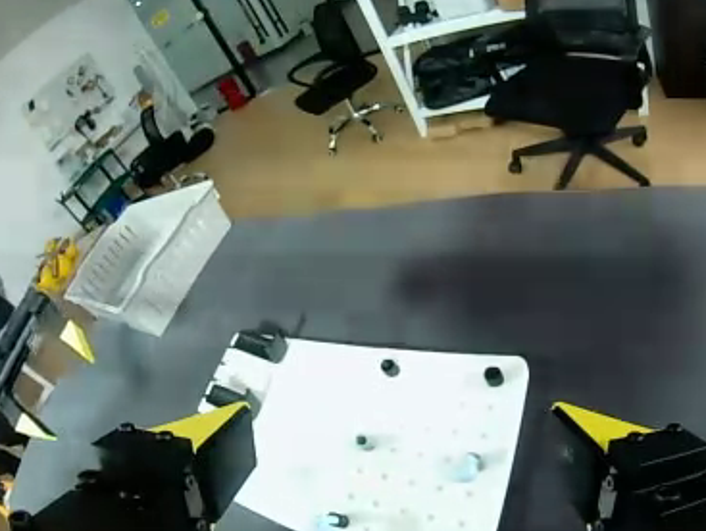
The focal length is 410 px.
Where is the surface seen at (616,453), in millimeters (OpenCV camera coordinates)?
(52, 39, 64)

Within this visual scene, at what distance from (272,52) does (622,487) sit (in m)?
4.792

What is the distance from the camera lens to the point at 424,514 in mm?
218

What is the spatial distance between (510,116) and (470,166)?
54.3 centimetres

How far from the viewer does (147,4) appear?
3.773 meters

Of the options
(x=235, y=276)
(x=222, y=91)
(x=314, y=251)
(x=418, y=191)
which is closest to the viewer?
(x=314, y=251)

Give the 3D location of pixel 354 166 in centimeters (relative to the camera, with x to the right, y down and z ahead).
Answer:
(0.3, -54.2, 219.6)

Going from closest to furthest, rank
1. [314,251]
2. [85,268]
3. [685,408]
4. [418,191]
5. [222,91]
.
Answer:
[685,408], [314,251], [85,268], [418,191], [222,91]

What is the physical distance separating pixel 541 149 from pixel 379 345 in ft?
4.673

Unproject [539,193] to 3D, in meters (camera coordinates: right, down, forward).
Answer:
(0.179, -0.071, 0.361)

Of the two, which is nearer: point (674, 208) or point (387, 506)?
point (387, 506)

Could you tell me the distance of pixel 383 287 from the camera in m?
0.377

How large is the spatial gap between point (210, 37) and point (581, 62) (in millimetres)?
4263

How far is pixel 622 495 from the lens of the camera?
0.058 metres

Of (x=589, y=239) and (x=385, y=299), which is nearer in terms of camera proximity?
(x=589, y=239)

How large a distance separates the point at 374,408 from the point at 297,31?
4.381 meters

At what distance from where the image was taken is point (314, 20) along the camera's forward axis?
209.3 centimetres

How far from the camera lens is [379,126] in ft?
7.934

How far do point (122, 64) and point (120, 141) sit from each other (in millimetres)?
995

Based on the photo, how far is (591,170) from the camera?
133.0 centimetres

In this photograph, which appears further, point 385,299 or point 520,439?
point 385,299

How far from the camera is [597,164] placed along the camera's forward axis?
1.331m

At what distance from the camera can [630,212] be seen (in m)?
0.292
